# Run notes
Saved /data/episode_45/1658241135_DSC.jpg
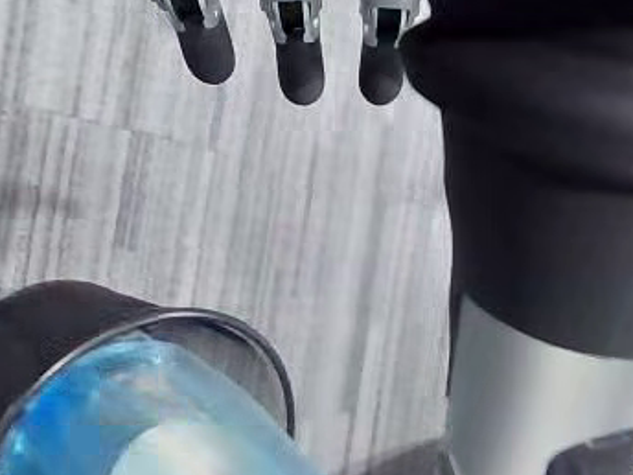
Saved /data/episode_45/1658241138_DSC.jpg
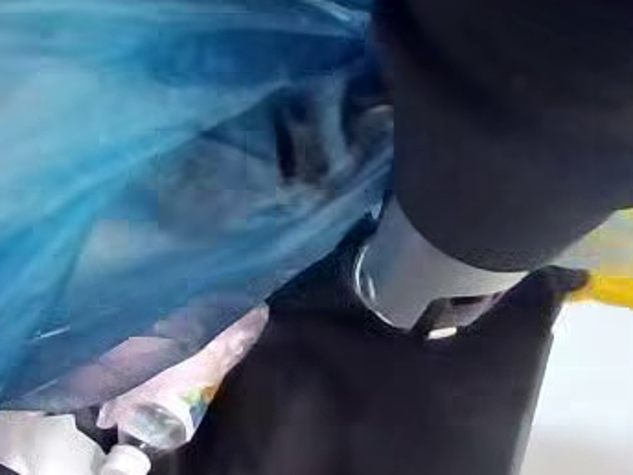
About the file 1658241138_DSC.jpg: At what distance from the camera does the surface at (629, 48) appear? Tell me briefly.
Close to 5.5 cm.
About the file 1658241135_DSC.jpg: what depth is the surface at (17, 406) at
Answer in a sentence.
The camera is 32.7 cm from the surface at (17, 406).
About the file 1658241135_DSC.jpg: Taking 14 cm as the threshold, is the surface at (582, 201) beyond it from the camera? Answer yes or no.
no
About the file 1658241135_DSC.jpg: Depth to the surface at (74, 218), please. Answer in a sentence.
I'd estimate 58.0 cm.
